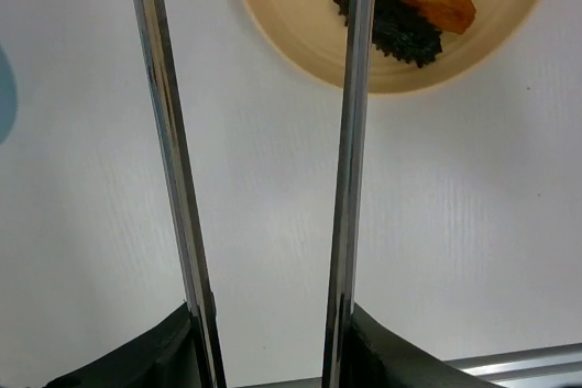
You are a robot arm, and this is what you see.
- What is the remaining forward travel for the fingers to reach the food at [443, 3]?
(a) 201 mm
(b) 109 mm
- (a)
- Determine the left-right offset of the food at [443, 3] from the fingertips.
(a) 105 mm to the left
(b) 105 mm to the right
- (b)
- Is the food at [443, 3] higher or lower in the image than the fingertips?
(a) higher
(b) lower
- (a)
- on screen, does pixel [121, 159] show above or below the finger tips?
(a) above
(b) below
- (a)
